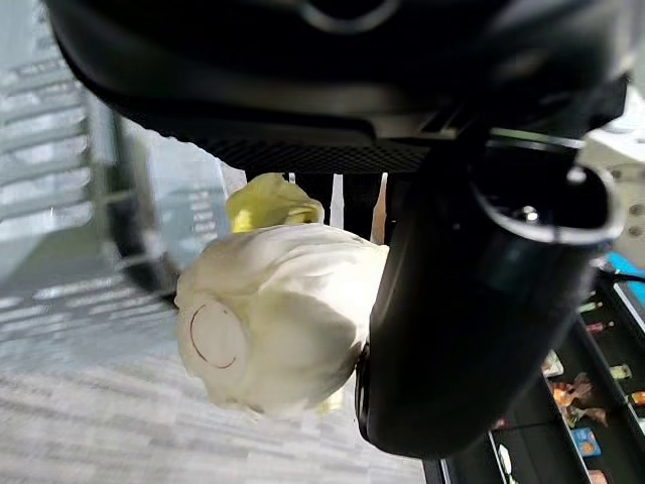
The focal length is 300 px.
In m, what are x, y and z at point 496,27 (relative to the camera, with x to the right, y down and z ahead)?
(0.022, -0.031, 0.042)

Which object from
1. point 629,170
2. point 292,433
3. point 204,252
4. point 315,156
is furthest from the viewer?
point 292,433

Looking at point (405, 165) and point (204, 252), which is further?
point (204, 252)

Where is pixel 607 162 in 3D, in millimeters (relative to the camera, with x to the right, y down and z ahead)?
(149, -51, 170)

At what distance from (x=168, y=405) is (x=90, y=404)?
177mm

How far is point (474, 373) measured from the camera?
6.4 cm

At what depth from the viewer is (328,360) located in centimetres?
8.5

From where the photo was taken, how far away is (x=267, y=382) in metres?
0.086

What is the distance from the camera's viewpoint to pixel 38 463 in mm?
550

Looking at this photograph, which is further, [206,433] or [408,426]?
[206,433]

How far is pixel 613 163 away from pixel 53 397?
91.0cm

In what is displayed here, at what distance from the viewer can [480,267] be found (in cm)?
5.1

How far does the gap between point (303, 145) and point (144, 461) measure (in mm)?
917

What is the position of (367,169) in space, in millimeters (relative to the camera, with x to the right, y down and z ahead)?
(7, -21, 74)

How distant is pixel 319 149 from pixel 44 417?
0.840 m

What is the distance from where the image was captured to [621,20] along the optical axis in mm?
41

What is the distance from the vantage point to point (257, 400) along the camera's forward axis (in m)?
0.087

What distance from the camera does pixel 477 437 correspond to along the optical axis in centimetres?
7.6

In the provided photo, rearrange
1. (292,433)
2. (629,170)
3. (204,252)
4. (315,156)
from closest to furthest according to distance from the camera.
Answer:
1. (315,156)
2. (204,252)
3. (629,170)
4. (292,433)

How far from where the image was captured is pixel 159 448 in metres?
0.732

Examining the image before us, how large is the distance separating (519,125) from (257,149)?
0.051 metres

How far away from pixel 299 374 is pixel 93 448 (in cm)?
82.8

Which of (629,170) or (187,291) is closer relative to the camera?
(187,291)
